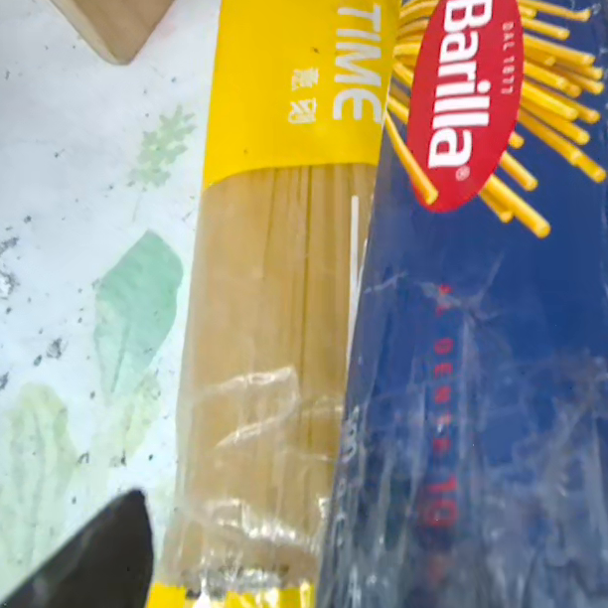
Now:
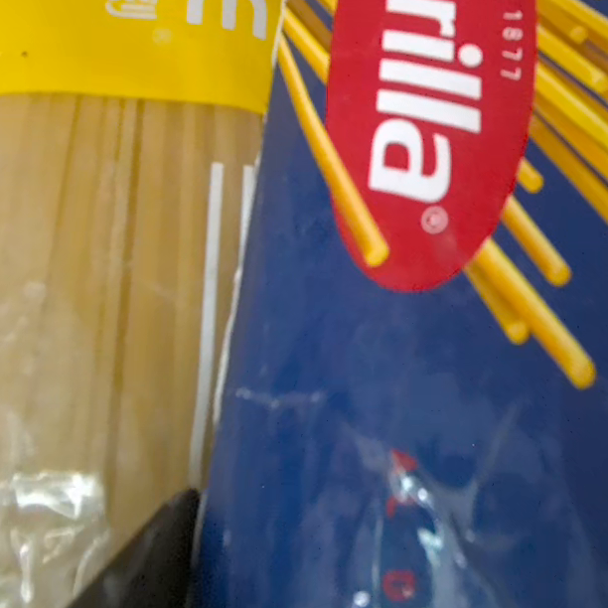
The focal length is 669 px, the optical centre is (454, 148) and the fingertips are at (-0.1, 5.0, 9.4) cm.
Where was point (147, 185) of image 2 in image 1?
[316, 212]
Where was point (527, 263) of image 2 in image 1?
[513, 183]
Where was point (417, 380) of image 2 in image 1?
[452, 251]
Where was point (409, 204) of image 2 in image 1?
[449, 169]
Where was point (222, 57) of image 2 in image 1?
[354, 136]
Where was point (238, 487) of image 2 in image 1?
[365, 335]
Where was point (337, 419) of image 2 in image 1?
[410, 279]
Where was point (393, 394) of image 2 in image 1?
[439, 260]
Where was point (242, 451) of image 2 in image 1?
[367, 317]
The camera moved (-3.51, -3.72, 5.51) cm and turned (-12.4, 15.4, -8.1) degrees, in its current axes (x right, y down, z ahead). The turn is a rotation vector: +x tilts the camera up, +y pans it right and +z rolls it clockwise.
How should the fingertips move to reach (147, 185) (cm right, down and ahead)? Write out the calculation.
In image 1: (316, 212)
Lens distortion: small
Without the rotation = (316, 212) rotated by (12.4, -15.4, 8.1) degrees = (113, 29)
Disparity in y = 29 − 185 = -156 px
Pixels from centre = 29 − 148 = -119 px
Depth = (focal length × move down − pixels from centre × move ahead) ÷ disparity = (669 × (-3.72) − (-119) × 5.51) ÷ (-156) = (-2488.68 − (-655.69)) ÷ (-156) = -1832.99 ÷ (-156) = 11.7 cm
Right of the camera = (x − centre x) × depth ÷ focal length = (147 − 454) × 11.7 ÷ 669 = -5.4 cm
Down from the camera = (y − centre y) × depth ÷ focal length = (185 − 148) × 11.7 ÷ 669 = 0.6 cm
Offset = (right, down, depth) − fingertips = (-5.4, 0.6, 11.7) − (-0.1, 5.0, 9.4) = (-5.3, -4.4, 2.3) cm
Between the fingers? no
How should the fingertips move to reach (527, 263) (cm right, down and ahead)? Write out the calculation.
In image 1: (513, 183)
Lens distortion: small
Without the rotation = (513, 183) rotated by (12.4, -15.4, 8.1) degrees = (336, 31)
Disparity in y = 31 − 263 = -232 px
Pixels from centre = 31 − 148 = -117 px
Depth = (focal length × move down − pixels from centre × move ahead) ÷ disparity = (669 × (-3.72) − (-117) × 5.51) ÷ (-232) = (-2488.68 − (-644.67)) ÷ (-232) = -1844.01 ÷ (-232) = 7.9 cm
Right of the camera = (x − centre x) × depth ÷ focal length = (527 − 454) × 7.9 ÷ 669 = 0.9 cm
Down from the camera = (y − centre y) × depth ÷ focal length = (263 − 148) × 7.9 ÷ 669 = 1.4 cm
Offset = (right, down, depth) − fingertips = (0.9, 1.4, 7.9) − (-0.1, 5.0, 9.4) = (1.0, -3.6, -1.5) cm
Between the fingers? no
